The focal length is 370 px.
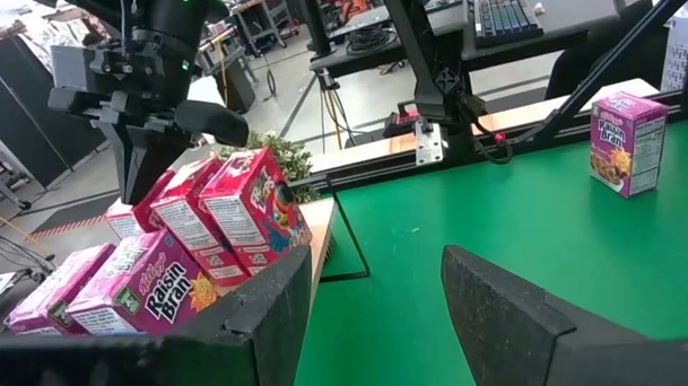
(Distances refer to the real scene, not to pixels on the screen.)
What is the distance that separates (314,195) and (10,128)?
208.33 inches

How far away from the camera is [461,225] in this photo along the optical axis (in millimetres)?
551

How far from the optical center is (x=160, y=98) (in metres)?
0.325

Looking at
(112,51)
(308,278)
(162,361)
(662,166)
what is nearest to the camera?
(162,361)

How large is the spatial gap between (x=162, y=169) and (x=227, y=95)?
404.1 centimetres

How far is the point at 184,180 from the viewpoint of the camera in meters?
0.346

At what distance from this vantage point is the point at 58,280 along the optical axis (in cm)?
26.6

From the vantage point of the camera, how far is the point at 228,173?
1.067 ft

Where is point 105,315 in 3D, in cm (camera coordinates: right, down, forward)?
(-15.3, 7.9, 23.2)

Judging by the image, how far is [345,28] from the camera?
1.191m

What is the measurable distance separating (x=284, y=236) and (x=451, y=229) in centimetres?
29.6

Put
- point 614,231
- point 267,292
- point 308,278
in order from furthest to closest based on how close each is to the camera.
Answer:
point 614,231 → point 308,278 → point 267,292

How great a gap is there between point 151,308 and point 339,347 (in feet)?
0.871

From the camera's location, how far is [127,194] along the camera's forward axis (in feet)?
1.102

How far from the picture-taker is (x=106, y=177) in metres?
4.128

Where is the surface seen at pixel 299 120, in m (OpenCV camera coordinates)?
(-0.423, -0.697, 3.513)

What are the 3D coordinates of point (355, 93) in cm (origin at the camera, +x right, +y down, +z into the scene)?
(10.7, -95.3, 350.2)

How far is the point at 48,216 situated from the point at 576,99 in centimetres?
467.6

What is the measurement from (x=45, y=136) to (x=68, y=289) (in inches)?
215.64

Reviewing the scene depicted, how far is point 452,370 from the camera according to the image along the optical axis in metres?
0.386

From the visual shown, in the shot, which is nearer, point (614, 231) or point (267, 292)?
point (267, 292)

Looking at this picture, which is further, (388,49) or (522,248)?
(388,49)

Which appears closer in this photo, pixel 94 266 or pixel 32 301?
pixel 32 301
